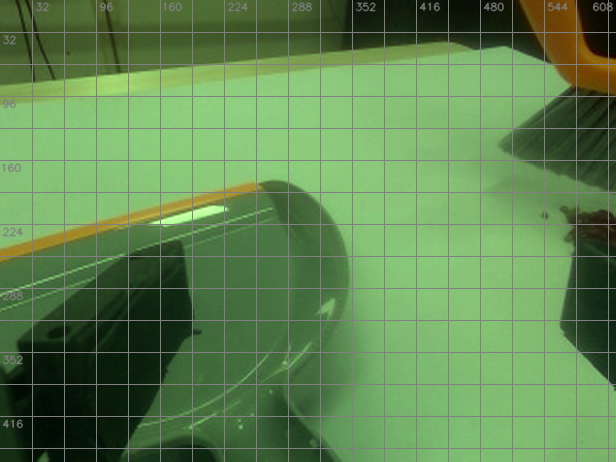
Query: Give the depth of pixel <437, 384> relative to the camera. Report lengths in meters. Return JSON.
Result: {"answer_m": 0.176}
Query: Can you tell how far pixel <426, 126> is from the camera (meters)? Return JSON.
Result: {"answer_m": 0.375}
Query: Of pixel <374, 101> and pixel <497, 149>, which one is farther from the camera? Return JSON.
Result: {"answer": "pixel <374, 101>"}
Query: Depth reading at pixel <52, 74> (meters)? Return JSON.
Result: {"answer_m": 1.252}
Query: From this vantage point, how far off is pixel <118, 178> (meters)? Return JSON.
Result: {"answer_m": 0.273}
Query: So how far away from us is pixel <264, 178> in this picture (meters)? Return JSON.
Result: {"answer_m": 0.287}
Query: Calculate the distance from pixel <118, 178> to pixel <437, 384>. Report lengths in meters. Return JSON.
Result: {"answer_m": 0.224}
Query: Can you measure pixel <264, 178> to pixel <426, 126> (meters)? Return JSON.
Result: {"answer_m": 0.174}
